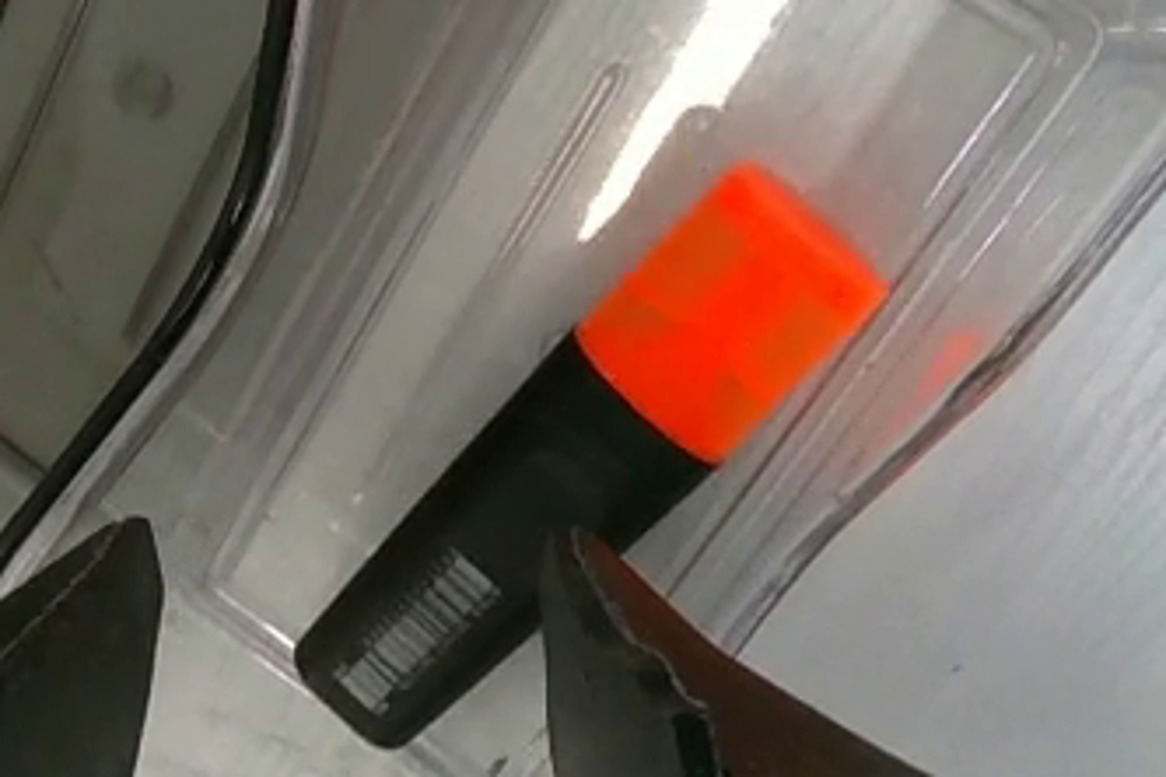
[request] Let me know the depth of the orange-capped marker located at (751, 288). A rough figure will do. Reply in plain English.
[reply] Depth: 7 inches.
[request] Check whether the width of the orange-capped marker located at (751, 288) is under 0.43 inches.
[reply] No
